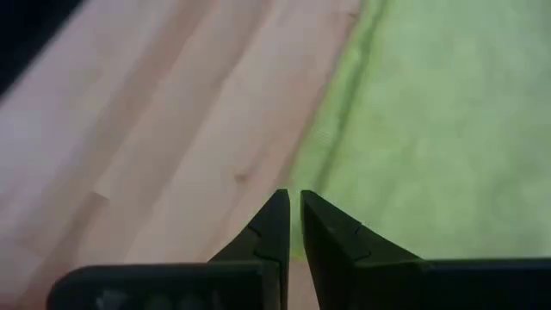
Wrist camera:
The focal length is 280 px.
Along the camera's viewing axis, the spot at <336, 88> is 20.0 centimetres out.
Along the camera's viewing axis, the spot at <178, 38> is 21.4 centimetres out.
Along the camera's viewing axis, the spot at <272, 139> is 19.0 centimetres out.
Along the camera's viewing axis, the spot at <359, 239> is 6.7 centimetres out.
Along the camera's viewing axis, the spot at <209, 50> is 21.1 centimetres out.
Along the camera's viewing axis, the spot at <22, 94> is 20.1 centimetres out.
